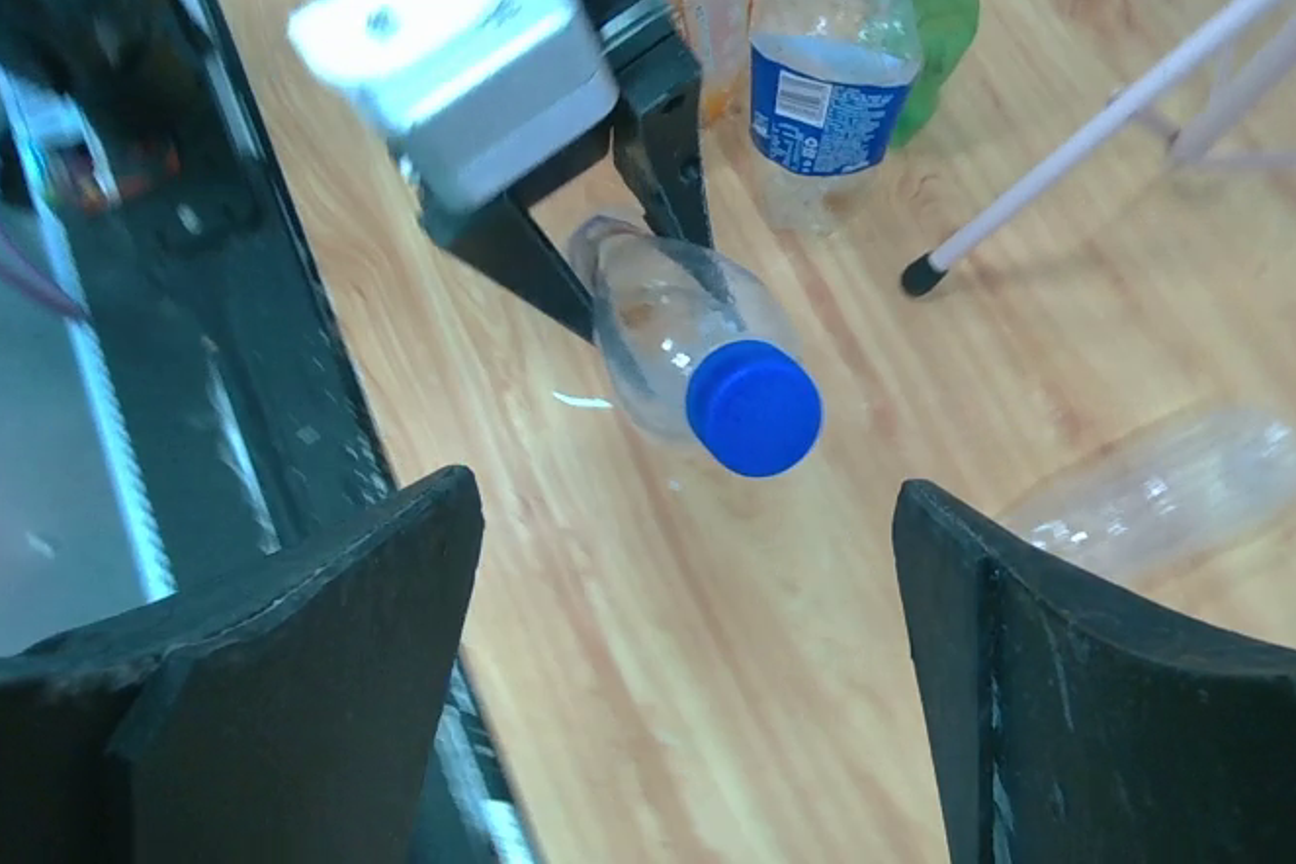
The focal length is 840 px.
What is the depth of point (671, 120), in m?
0.22
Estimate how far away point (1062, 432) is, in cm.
48.7
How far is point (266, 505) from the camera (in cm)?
45.0
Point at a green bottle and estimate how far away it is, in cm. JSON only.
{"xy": [958, 2], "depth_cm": 43.3}
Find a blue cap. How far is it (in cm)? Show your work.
Position in the image: (751, 389)
Edge pixels: (704, 358), (802, 456)
Apparent size = sqrt((802 - 704)^2 + (456 - 358)^2) = 139 px
True size ≈ 3.3 cm
Depth = focal length * true size / apparent size = 840 * 3.3 / 139 = 19.9 cm
